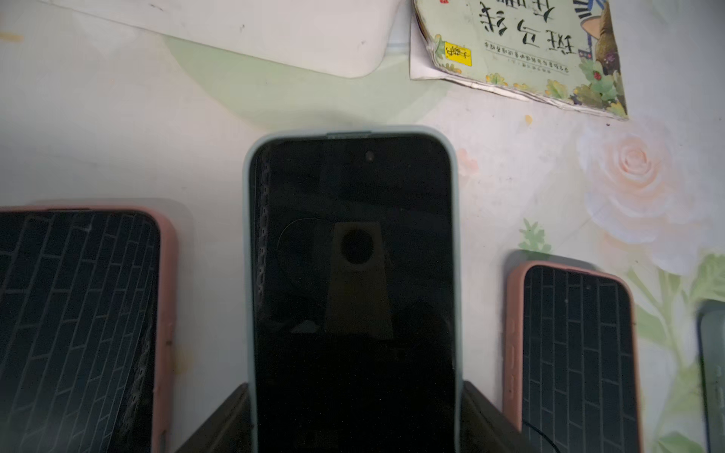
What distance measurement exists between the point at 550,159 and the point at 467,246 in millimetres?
87

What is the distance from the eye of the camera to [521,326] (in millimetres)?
133

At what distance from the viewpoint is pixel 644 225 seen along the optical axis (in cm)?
17.3

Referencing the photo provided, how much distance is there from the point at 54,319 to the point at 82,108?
90 millimetres

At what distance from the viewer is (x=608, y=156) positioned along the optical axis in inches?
6.96

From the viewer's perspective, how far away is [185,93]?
5.06 inches

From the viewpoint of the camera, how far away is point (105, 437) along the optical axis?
0.318 ft

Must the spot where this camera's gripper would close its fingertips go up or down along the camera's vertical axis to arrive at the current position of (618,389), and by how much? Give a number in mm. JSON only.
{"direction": "down", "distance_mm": 24}

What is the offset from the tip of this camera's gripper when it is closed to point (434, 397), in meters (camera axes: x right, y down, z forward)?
(0.025, -0.005, -0.016)

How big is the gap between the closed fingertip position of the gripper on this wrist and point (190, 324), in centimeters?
7.7

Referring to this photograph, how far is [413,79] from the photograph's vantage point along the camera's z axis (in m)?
0.15

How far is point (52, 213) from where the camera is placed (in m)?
0.11

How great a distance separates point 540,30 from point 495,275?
170mm

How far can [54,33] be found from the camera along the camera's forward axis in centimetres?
12.2

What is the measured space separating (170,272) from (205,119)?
0.07m

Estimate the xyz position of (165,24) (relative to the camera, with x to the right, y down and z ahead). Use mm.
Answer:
(-94, -102, 127)

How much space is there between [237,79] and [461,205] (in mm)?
140

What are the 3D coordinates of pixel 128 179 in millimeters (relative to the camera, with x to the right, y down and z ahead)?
(-105, -28, 118)

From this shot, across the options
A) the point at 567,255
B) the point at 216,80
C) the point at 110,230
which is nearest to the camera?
the point at 110,230

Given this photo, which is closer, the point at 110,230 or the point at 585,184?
the point at 110,230

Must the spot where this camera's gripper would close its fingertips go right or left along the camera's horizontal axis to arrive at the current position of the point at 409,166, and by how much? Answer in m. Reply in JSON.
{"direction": "right", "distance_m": 0.018}

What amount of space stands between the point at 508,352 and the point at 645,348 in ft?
0.34

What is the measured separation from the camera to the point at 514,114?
16.7cm

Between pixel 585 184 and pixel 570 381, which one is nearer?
pixel 570 381

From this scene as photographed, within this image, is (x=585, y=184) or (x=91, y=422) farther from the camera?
(x=585, y=184)

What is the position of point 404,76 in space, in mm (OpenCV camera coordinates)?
(31, -95, 154)

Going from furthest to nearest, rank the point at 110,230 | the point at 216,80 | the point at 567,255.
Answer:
the point at 567,255
the point at 216,80
the point at 110,230
